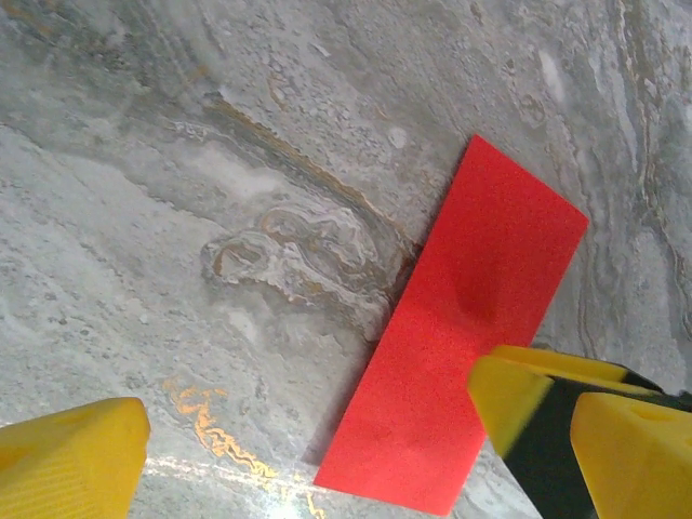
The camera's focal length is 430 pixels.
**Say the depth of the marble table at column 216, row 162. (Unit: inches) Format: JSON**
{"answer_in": 6.9}

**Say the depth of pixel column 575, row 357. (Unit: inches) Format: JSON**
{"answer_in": 8.4}

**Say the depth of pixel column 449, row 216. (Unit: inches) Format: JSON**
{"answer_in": 8.8}

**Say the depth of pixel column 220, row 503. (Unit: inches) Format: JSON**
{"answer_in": 7.5}

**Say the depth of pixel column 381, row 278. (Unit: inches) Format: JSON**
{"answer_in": 8.4}

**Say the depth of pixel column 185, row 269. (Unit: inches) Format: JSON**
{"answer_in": 6.8}

